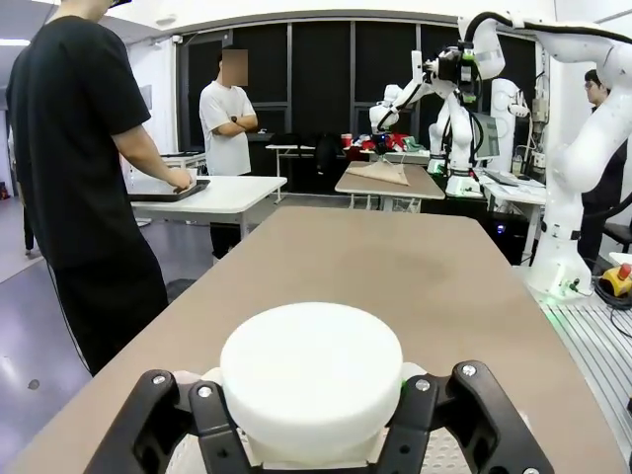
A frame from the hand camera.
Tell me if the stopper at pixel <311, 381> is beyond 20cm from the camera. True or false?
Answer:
False
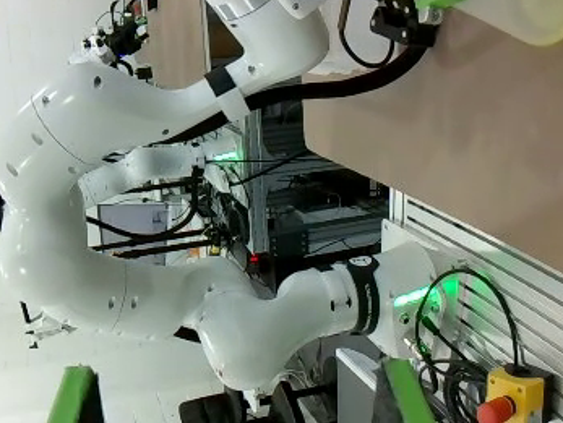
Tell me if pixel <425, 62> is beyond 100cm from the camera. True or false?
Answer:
False
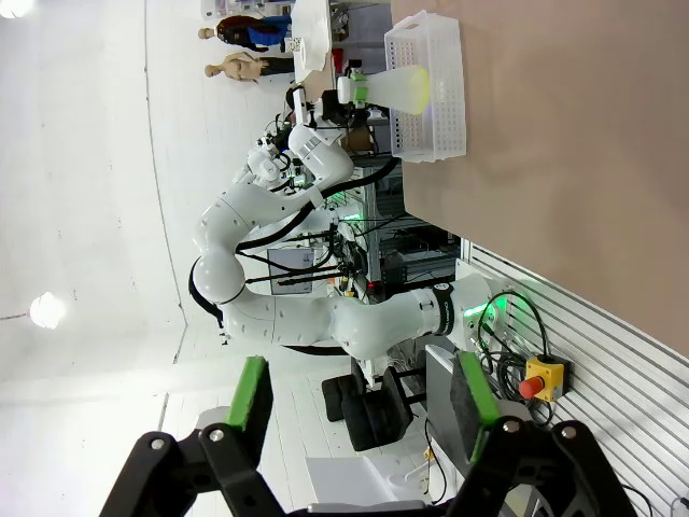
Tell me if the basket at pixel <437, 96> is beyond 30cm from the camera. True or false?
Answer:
True
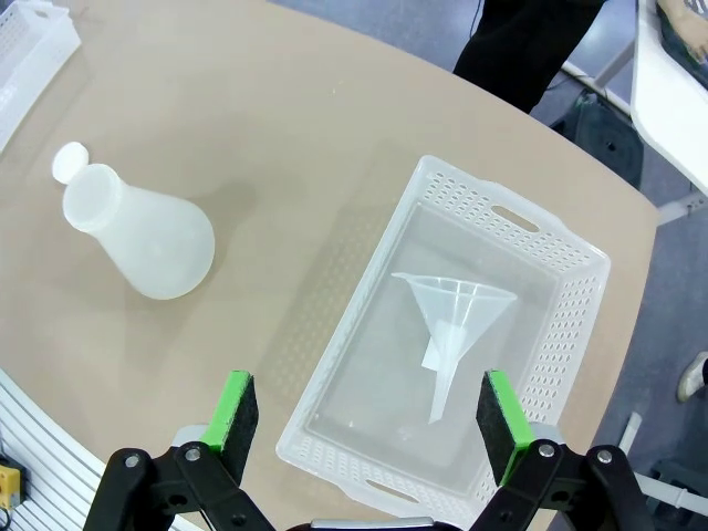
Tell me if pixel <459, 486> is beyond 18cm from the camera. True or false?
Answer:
True
